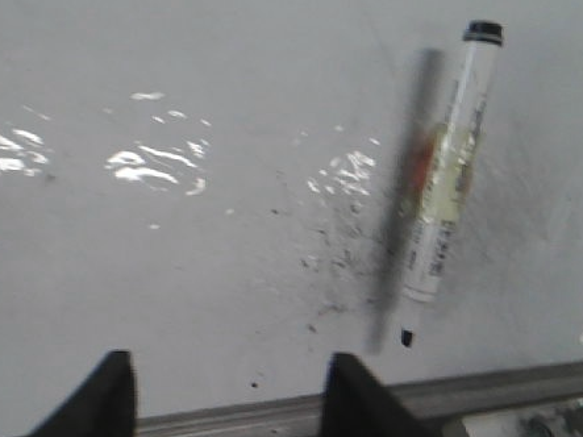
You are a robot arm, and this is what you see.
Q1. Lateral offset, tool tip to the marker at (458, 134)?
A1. right by 3.7 inches

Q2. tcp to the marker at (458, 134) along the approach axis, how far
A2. 6.3 inches

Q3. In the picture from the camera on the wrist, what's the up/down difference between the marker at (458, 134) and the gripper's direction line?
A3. up by 0.3 inches

